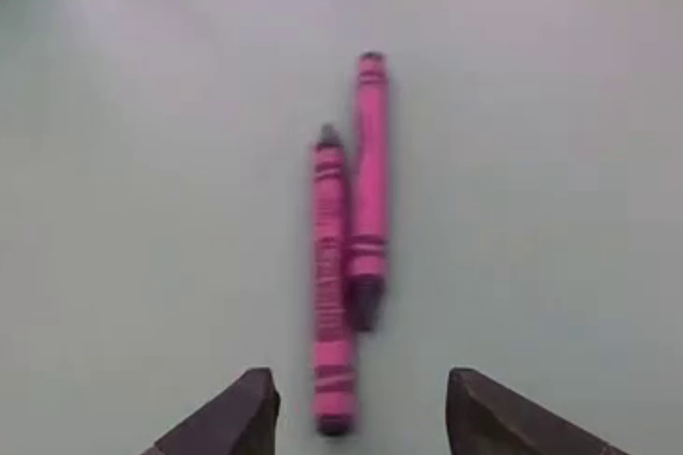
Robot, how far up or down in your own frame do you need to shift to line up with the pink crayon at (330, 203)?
Up: 2.4 cm

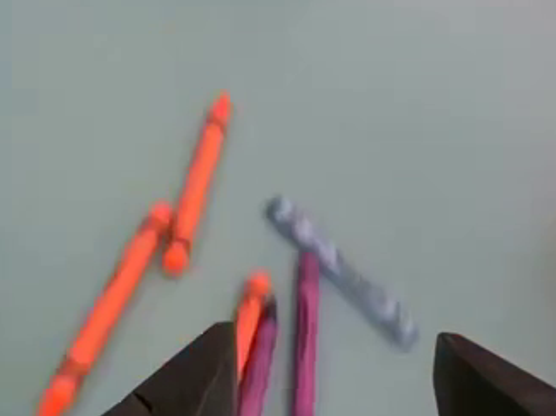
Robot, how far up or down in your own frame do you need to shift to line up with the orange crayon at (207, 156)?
Up: 1.5 cm

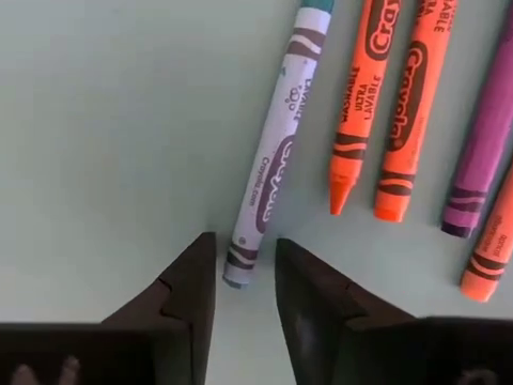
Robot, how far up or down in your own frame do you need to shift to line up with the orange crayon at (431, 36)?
Up: 6.2 cm

